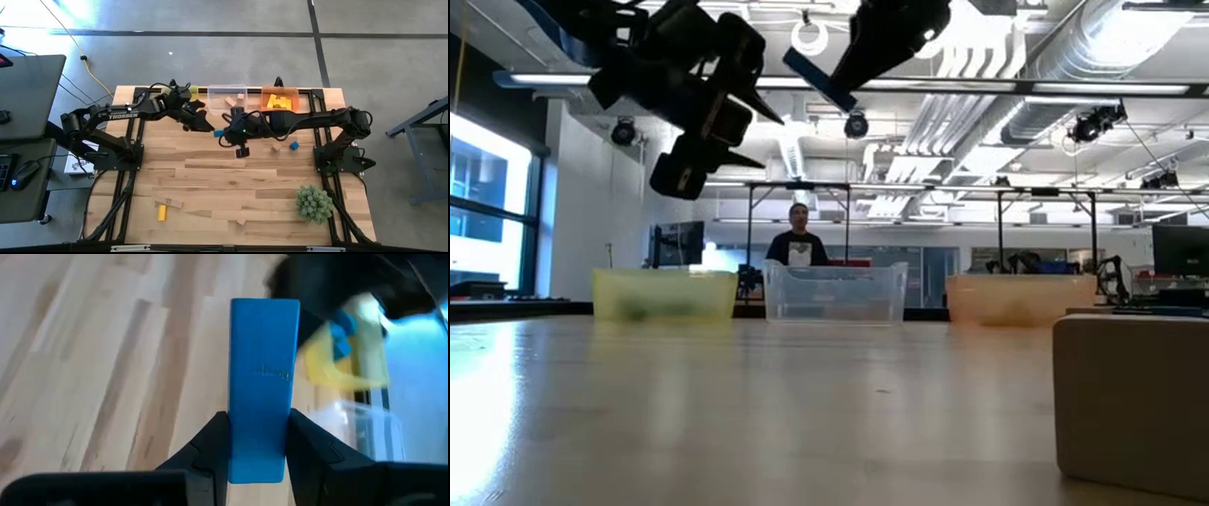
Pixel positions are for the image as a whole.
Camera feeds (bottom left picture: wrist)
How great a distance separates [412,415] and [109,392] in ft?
7.642

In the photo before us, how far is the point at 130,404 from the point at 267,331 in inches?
9.95

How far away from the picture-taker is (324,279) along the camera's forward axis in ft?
0.506

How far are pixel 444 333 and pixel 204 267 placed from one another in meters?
3.223

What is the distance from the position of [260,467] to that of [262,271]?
43.0cm

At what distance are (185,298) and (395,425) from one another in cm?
40.5

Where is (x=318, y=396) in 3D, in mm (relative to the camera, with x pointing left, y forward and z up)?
(-166, 422, -28)

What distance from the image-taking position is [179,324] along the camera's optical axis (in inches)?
13.88

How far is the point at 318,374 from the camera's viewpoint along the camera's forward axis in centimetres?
40.3

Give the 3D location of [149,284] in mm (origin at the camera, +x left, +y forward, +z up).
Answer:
(107, 352, 138)

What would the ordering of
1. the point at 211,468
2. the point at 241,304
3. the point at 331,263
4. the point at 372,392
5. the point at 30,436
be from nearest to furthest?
the point at 211,468, the point at 241,304, the point at 331,263, the point at 30,436, the point at 372,392

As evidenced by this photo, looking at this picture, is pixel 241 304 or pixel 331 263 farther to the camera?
pixel 331 263

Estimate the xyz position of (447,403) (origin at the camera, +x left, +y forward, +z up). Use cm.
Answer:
(-205.5, 215.4, -21.8)

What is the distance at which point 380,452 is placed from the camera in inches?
16.22

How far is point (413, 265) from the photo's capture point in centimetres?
13.2

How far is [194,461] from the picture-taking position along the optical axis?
6.4cm

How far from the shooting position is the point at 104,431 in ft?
0.915

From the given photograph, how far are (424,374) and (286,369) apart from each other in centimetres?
273.2

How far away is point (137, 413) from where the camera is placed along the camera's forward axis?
29.8 cm

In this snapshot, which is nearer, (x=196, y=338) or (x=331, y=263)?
(x=331, y=263)

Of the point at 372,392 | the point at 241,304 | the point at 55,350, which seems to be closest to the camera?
the point at 241,304

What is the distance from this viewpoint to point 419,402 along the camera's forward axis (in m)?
1.989

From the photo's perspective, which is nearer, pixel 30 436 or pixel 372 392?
pixel 30 436
